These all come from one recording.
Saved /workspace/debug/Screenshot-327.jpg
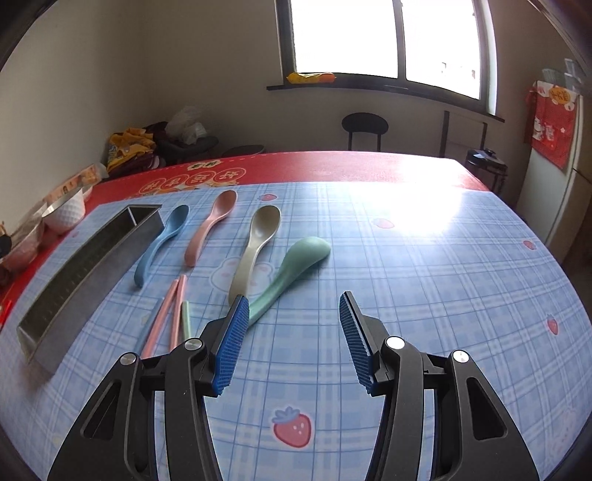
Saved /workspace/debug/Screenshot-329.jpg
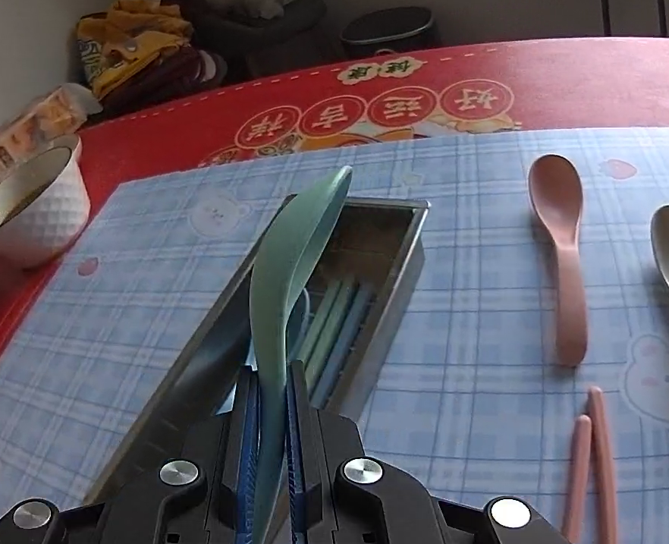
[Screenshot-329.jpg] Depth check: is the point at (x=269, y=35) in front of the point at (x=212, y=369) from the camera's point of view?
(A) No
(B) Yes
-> (A)
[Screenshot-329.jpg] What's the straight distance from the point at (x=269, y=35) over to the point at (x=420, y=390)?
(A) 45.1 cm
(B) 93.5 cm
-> (B)
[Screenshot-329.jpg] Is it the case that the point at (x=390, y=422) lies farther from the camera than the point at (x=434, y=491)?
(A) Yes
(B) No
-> (A)
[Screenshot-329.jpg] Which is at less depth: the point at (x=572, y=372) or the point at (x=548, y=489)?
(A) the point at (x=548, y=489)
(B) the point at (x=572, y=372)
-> (A)
